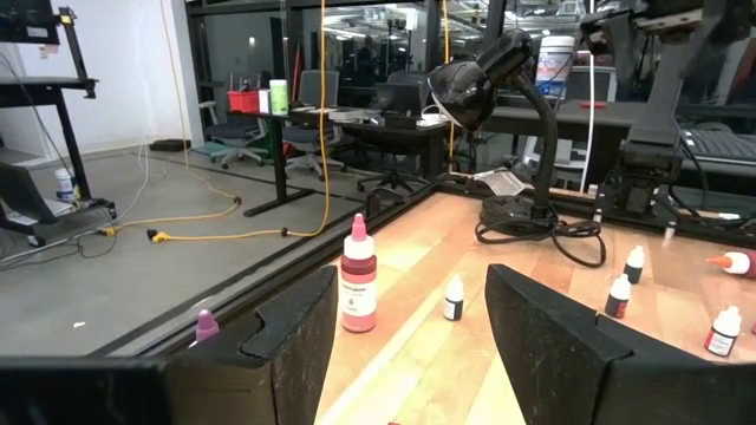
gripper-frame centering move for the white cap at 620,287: 24.6 cm right, then 15.5 cm down.
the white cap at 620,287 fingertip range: 39.1 cm.
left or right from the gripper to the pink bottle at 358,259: Left.
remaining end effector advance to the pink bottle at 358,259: 22.3 cm.
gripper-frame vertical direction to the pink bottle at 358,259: Down.
